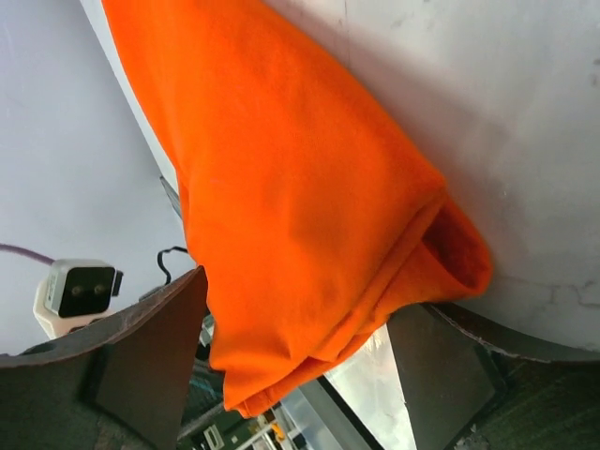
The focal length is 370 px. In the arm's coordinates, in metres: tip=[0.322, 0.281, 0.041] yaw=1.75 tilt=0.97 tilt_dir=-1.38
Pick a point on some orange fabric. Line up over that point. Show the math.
Orange fabric: at (323, 227)
Where the gripper would land: (293, 277)
Gap right in the image ≈ 0.007 m
Gap up in the image ≈ 0.034 m
Image right, in the arm's axes = (cos(yaw), sin(yaw)) = (cos(1.75), sin(1.75)) = (-0.178, 0.984)
Image up, in the arm's axes = (-sin(yaw), cos(yaw)) = (-0.984, -0.178)
Move = gap right × image right + gap up × image up = 0.007 × (-0.178, 0.984) + 0.034 × (-0.984, -0.178) = (-0.035, 0.001) m
Goal = tip + move = (0.322, 0.281) + (-0.035, 0.001) = (0.287, 0.282) m
Distance to move = √((-0.035)² + 0.001²) = 0.035 m
Lined up to begin with (within 0.02 m)? 0.035 ≥ 0.02, so no
